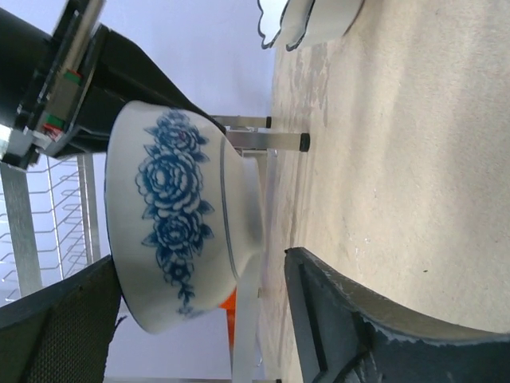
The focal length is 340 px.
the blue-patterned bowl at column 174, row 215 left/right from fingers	Left 13 mm.
